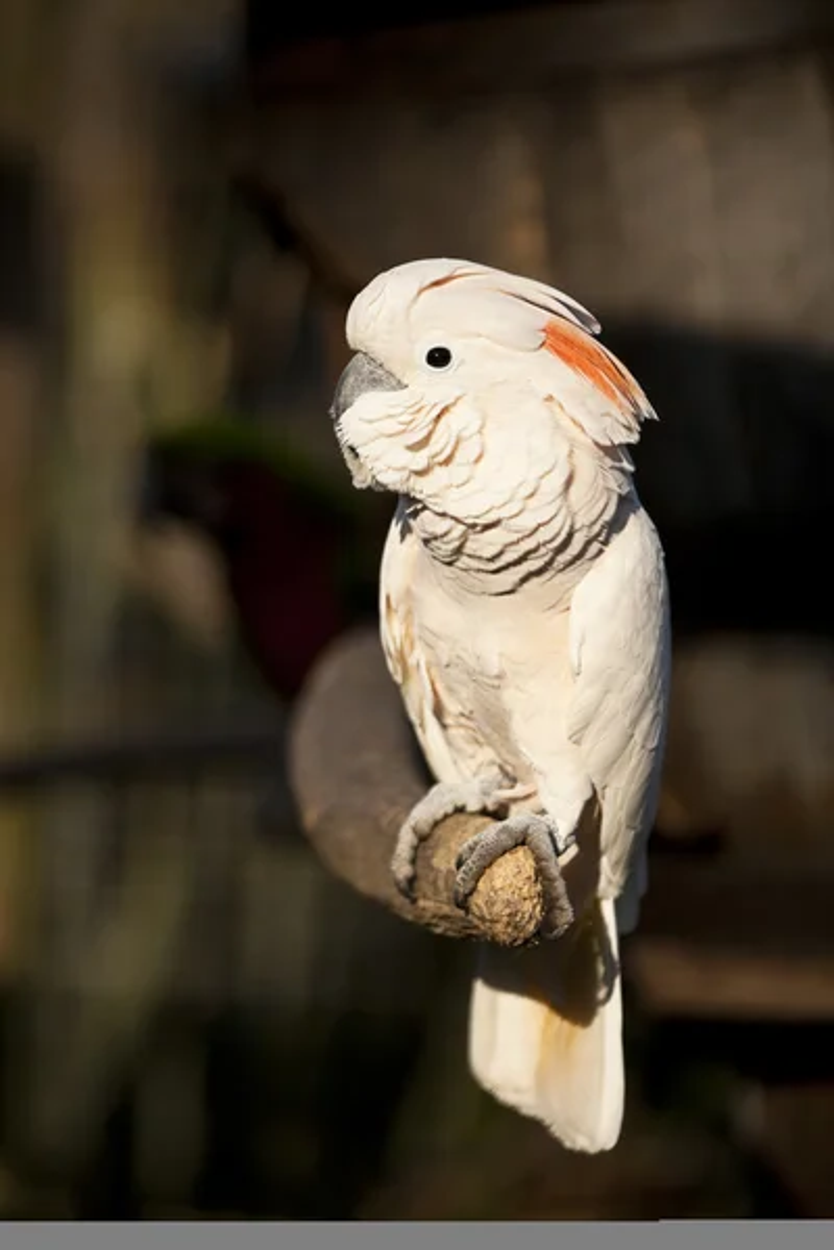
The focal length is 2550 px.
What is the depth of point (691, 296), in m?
1.519
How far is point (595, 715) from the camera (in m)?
1.145
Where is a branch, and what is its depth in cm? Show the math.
Position in the image: (382, 792)
Opposite edges: (307, 684), (495, 942)
Span in the image = √((495 − 307)² + (942 − 684)²) = 319 px
True span ≈ 16.9 cm
Depth = focal length × true span / span in the image = 2550 × 16.9 / 319 = 135.1 cm
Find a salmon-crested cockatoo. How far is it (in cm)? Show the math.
Position in the image: (520, 642)
Opposite edges: (463, 261), (589, 1148)
Span in the image = √((589 − 463)² + (1148 − 261)²) = 896 px
True span ≈ 39.6 cm
Depth = focal length × true span / span in the image = 2550 × 39.6 / 896 = 112.7 cm
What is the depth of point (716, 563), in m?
1.556
